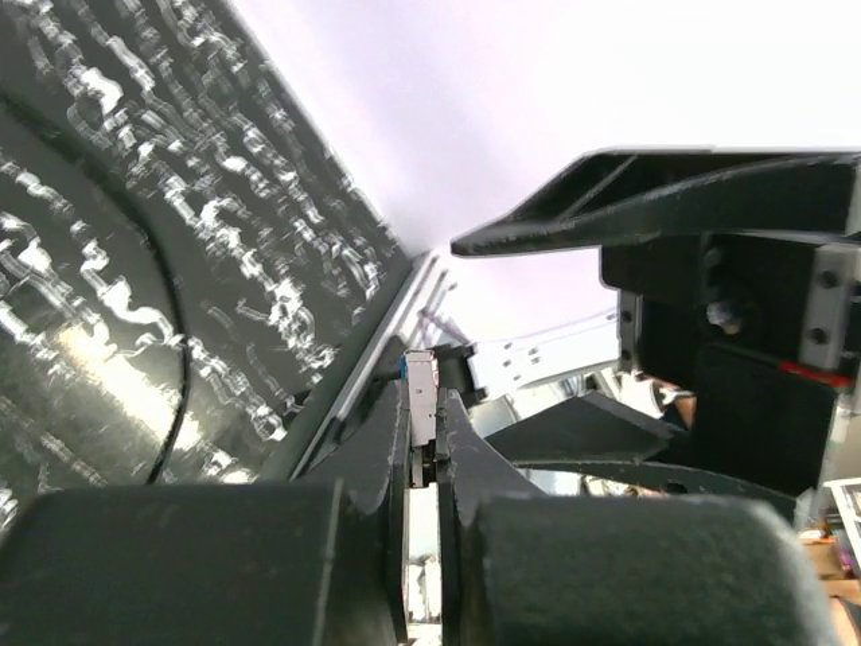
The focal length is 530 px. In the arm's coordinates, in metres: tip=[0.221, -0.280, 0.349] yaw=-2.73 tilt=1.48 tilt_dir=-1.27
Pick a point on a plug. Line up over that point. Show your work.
Plug: pixel (421, 390)
Spot straight below the gripper: left of the image
Gap right in the image ≈ -0.006 m, ignoring height (the point only appears right of the landing spot because of the viewpoint)
Gap up in the image ≈ -0.002 m
Image right, in the arm's axes = (cos(yaw), sin(yaw)) = (cos(-2.73), sin(-2.73)) = (-0.916, -0.400)
Image up, in the arm's axes = (-sin(yaw), cos(yaw)) = (0.400, -0.916)
Move = gap right × image right + gap up × image up = -0.006 × (-0.916, -0.400) + (-0.002) × (0.400, -0.916) = (0.005, 0.004) m
Goal = tip + move = (0.221, -0.280) + (0.005, 0.004) = (0.226, -0.276) m
Length of the move = √(0.005² + 0.004²) = 0.006 m
Lined up already (within 0.02 m)? 0.006 < 0.02, so yes
